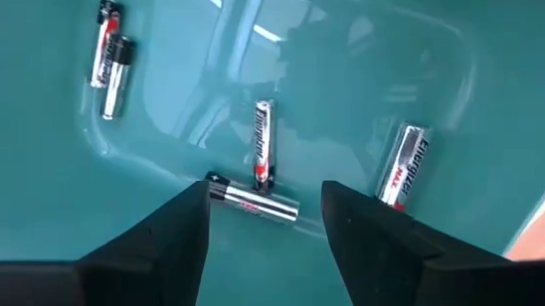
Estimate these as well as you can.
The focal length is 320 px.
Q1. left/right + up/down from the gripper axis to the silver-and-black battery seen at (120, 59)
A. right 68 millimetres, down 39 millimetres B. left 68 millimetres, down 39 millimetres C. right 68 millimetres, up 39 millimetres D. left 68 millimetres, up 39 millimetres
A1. D

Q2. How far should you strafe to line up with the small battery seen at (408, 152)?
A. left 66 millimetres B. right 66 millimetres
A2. B

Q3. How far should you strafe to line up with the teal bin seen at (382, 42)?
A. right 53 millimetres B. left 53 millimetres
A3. A

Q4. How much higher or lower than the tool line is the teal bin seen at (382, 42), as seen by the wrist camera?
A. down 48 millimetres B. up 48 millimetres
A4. B

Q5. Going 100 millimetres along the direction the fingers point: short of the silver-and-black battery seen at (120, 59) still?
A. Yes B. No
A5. B

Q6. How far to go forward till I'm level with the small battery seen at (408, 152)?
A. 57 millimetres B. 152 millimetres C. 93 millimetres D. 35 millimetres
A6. D

